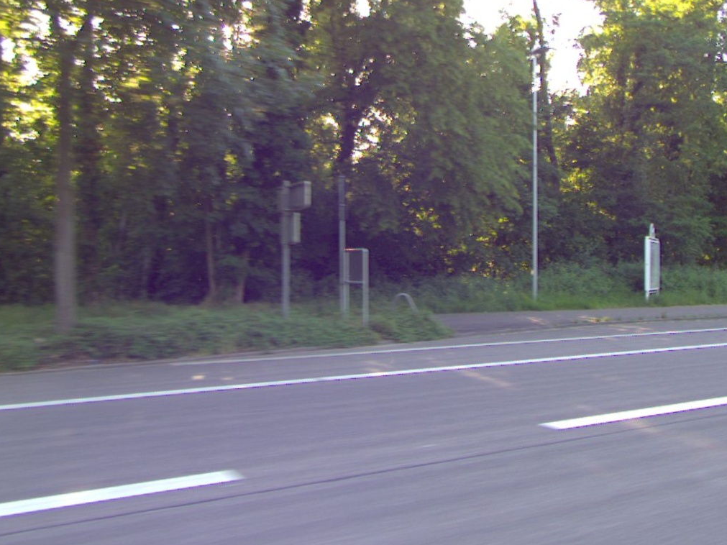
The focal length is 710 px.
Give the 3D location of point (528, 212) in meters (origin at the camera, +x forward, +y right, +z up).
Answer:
(26.90, 6.26, 2.21)

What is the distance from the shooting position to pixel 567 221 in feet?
109

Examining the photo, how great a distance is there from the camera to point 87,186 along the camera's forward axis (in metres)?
18.8

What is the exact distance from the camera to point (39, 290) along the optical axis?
65.2ft

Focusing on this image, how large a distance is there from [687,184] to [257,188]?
24.0 m

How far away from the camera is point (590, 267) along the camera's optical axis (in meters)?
28.2

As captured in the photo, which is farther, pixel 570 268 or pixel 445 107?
pixel 570 268

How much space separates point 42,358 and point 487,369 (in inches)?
262

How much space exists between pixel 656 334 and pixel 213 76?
388 inches

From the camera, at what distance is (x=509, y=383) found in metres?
8.42

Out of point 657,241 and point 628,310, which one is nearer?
point 628,310

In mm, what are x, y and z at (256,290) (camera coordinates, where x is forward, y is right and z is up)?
(22258, -3368, -517)

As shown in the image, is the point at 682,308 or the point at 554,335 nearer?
the point at 554,335

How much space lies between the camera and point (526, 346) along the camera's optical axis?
1265 cm

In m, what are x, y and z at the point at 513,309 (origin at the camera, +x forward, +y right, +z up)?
(21.61, 4.56, -1.06)

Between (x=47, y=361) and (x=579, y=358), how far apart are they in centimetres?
803

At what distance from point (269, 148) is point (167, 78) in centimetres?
1016

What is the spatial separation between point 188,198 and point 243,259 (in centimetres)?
254

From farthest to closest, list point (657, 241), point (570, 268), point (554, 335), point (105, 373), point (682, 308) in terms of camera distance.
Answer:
1. point (657, 241)
2. point (570, 268)
3. point (682, 308)
4. point (554, 335)
5. point (105, 373)

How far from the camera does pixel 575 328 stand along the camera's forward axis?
16.8 meters

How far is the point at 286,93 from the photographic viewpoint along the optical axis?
1169 cm

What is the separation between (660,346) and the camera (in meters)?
12.3

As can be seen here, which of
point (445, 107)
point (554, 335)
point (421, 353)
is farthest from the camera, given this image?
point (445, 107)
